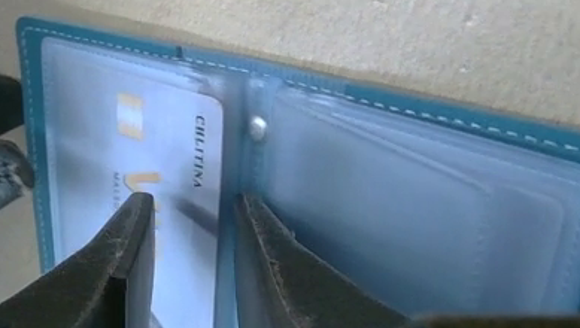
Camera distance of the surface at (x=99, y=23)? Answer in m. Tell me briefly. Depth: 0.17 m.
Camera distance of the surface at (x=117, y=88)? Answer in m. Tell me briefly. Depth: 0.16 m.
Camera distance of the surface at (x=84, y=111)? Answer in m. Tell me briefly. Depth: 0.17 m.
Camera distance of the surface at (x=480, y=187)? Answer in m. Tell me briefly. Depth: 0.12 m.
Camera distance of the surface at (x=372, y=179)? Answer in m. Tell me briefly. Depth: 0.14 m.
